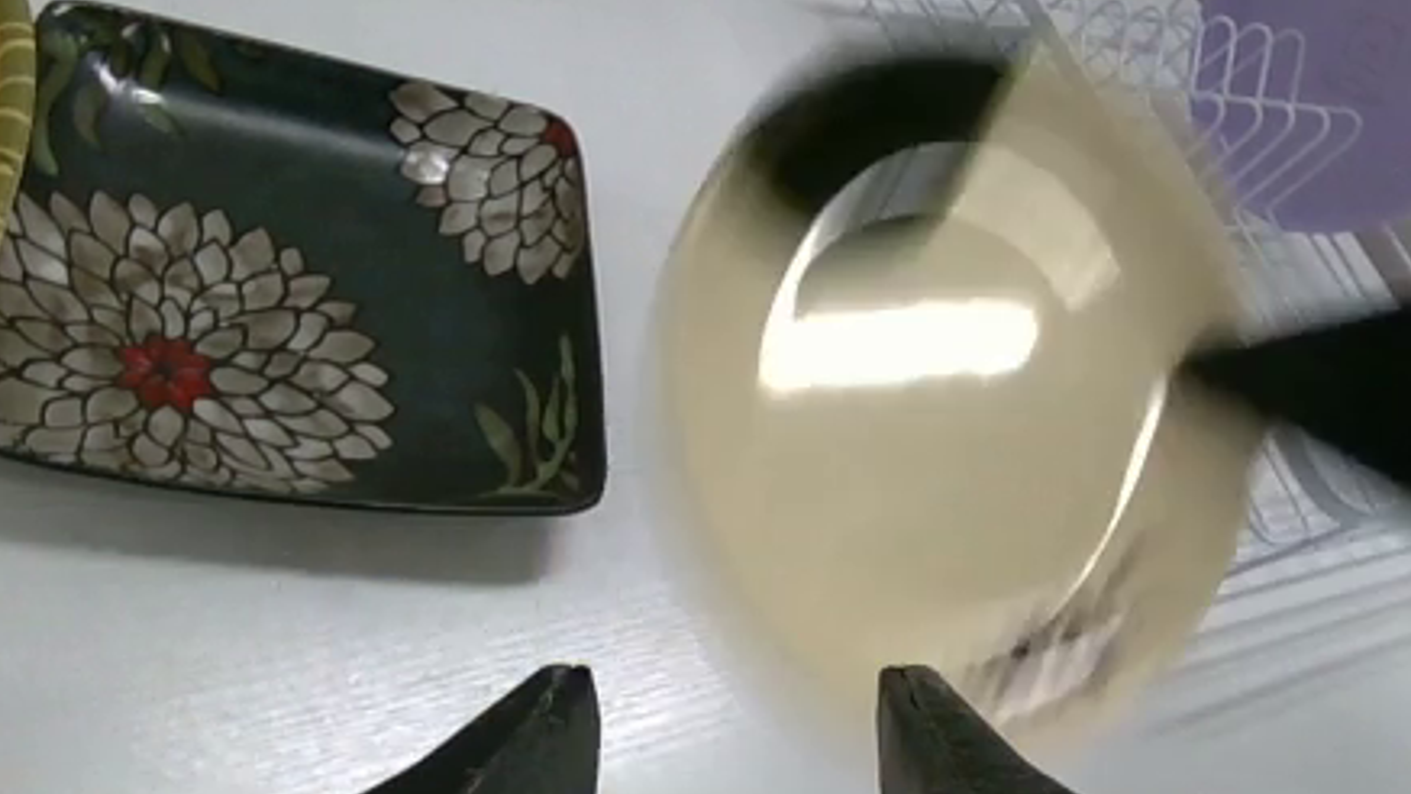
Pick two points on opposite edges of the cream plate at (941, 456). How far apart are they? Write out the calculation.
Physical size: about 12.5 cm
Edges: (900, 154), (1049, 739)
Size in the image = sqrt((1049 - 900)^2 + (739 - 154)^2) = 604 px
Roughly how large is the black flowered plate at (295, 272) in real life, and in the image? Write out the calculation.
Physical size: about 18.6 cm
Edges: (10, 222), (597, 346)
Size in the image = sqrt((597 - 10)^2 + (346 - 222)^2) = 600 px
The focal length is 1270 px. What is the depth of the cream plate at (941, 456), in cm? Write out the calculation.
Depth = focal length * physical size / size in the image = 1270 * 12.5 / 604 = 26.3 cm
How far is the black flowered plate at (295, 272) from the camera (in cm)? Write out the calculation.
Depth = focal length * physical size / size in the image = 1270 * 18.6 / 600 = 39.4 cm
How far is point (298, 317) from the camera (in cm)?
42.7
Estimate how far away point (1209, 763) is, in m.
0.531
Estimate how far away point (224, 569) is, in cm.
38.2
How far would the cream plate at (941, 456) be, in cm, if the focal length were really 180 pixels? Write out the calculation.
Depth = focal length * physical size / size in the image = 180 * 12.5 / 604 = 3.7 cm
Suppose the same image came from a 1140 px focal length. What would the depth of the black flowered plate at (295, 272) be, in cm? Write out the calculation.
Depth = focal length * physical size / size in the image = 1140 * 18.6 / 600 = 35.3 cm
